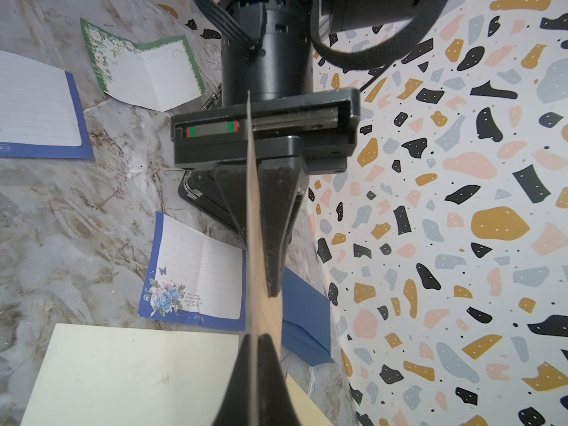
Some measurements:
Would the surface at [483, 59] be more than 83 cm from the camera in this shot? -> no
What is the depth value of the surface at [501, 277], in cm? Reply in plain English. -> In camera coordinates, the surface at [501, 277] has a depth of 42.4 cm.
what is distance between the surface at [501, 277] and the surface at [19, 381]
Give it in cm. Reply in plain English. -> The surface at [501, 277] and the surface at [19, 381] are 61.5 cm apart.
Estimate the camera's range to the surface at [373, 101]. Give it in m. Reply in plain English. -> The range from the camera to the surface at [373, 101] is 0.576 m.
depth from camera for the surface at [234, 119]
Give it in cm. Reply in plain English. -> The surface at [234, 119] sits 11.9 cm from the camera.
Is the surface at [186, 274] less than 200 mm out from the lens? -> no
